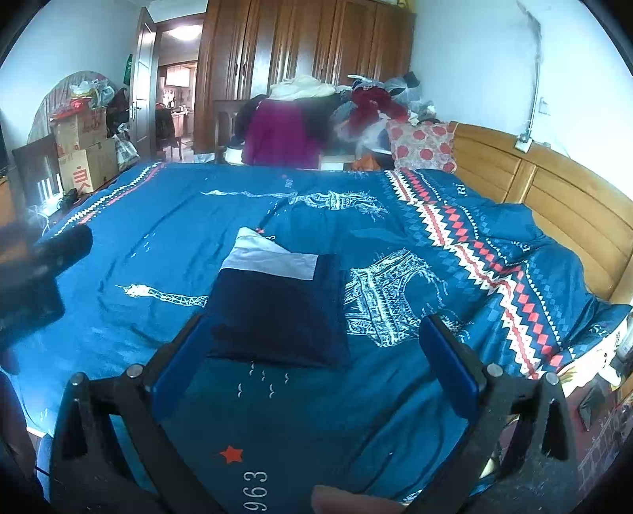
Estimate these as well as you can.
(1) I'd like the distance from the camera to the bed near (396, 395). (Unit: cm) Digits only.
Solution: 32.8
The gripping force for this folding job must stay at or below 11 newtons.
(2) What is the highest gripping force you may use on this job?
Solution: 11 newtons
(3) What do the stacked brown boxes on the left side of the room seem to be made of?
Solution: They seem to be made of cardboard.
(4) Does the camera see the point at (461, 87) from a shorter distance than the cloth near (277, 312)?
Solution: no
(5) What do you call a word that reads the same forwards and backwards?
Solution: It is called a palindrome.
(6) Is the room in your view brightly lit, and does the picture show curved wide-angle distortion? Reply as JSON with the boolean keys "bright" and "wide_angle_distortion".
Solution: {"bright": true, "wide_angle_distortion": true}
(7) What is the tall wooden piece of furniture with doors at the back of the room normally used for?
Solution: It is normally used for storing clothes and other belongings.
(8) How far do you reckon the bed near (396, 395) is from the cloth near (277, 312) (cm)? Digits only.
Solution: 26.3
